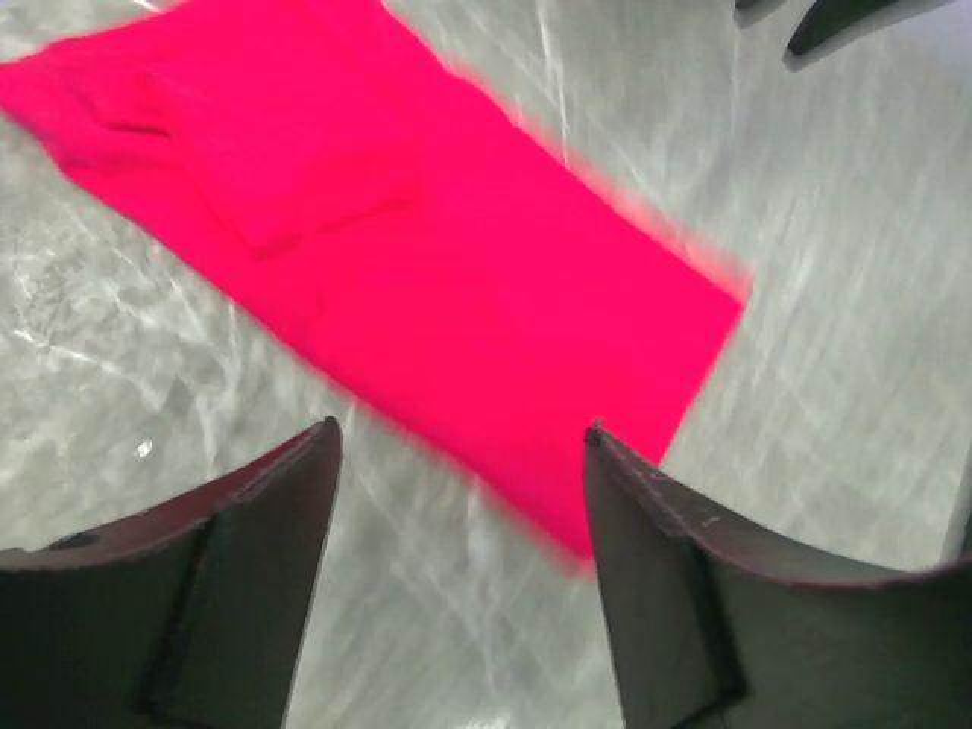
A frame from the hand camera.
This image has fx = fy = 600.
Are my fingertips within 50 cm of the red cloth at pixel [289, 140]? Yes.
